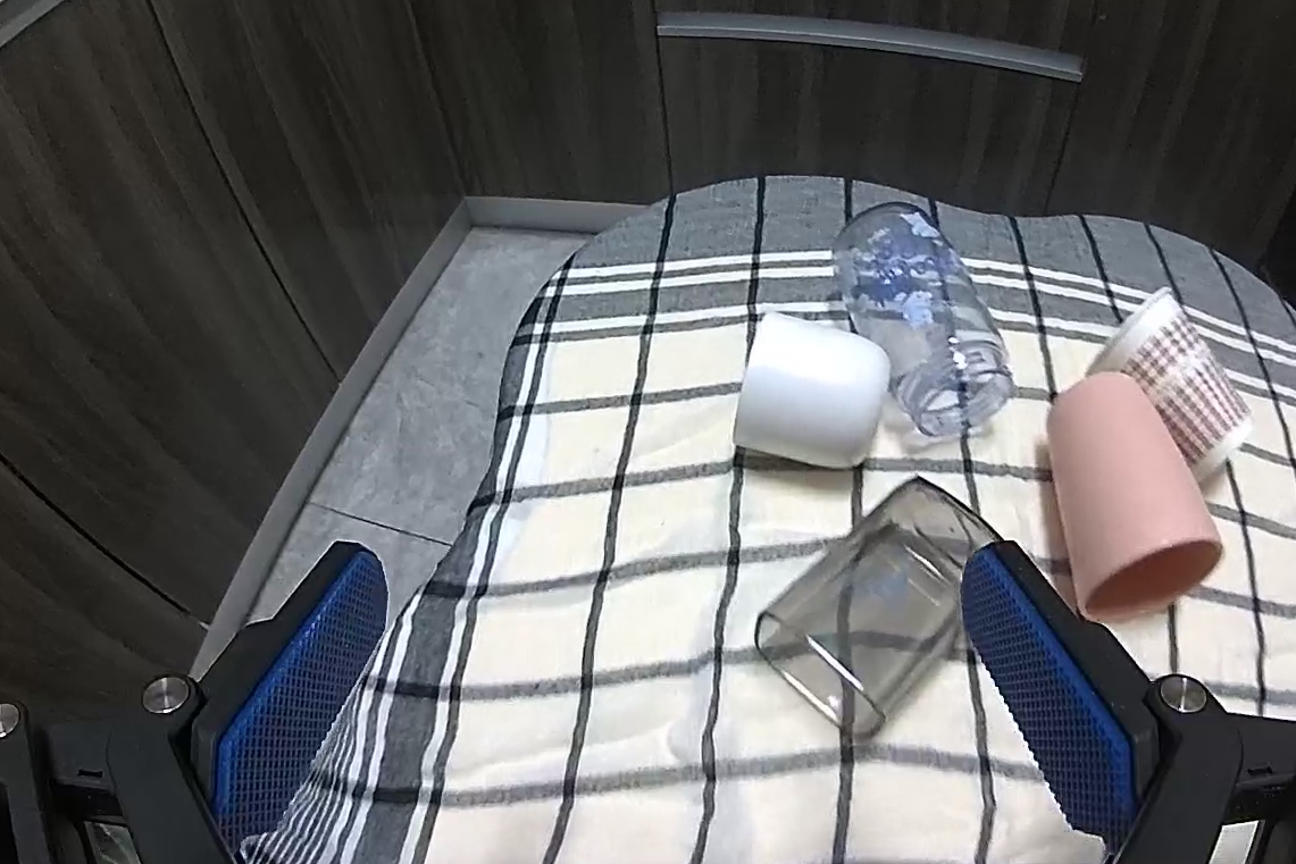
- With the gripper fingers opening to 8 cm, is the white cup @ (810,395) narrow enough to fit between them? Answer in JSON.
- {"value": true}
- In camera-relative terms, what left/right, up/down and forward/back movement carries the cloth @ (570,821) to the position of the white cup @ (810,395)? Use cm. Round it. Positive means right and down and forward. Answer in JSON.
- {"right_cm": 10, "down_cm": -17, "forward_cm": 7}
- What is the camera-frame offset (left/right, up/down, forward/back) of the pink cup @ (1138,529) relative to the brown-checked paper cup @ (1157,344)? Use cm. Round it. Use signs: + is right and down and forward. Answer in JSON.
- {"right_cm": -6, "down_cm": 8, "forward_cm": -6}
